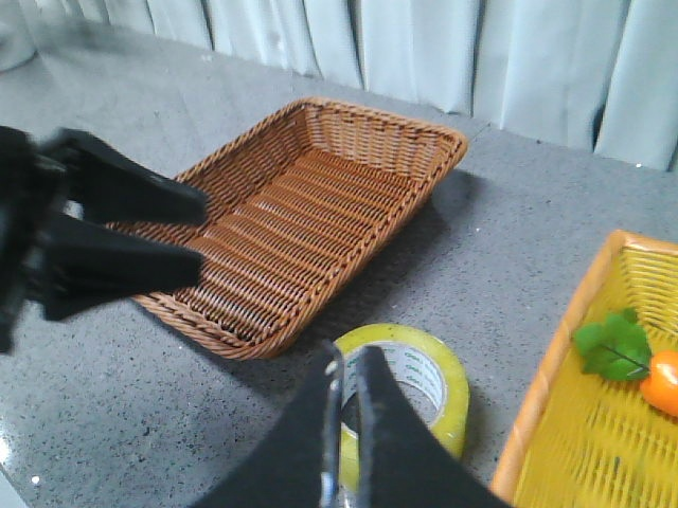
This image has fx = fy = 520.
How far is the spot at (650, 325) from where the picture was taken? Answer in a sentence. Answer: The spot at (650, 325) has a depth from the camera of 16.1 in.
How far is the spot at (637, 337) from where the picture was taken? Answer in a sentence. Answer: The spot at (637, 337) has a depth from the camera of 14.1 in.
How far is the spot at (657, 486) from where the picture was taken? Answer in a sentence. Answer: The spot at (657, 486) has a depth from the camera of 12.8 in.
How far is the spot at (564, 238) from where the picture was taken? Answer in a sentence. Answer: The spot at (564, 238) has a depth from the camera of 20.0 in.
How far is the spot at (232, 53) from where the picture was taken? Answer in a sentence. Answer: The spot at (232, 53) has a depth from the camera of 37.3 in.
How far is the spot at (422, 138) from where the picture was taken? Answer in a sentence. Answer: The spot at (422, 138) has a depth from the camera of 22.2 in.
